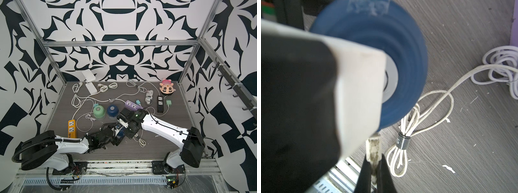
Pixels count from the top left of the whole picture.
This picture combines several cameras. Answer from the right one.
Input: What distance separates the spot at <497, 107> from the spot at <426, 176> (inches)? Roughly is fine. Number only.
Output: 7
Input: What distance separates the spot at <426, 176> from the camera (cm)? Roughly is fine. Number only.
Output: 25
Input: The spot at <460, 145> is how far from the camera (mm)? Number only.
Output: 237
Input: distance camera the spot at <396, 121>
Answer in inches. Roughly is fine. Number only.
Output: 3
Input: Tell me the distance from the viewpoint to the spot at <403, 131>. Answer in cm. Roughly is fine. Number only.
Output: 22
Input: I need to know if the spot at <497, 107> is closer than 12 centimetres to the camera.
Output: No.
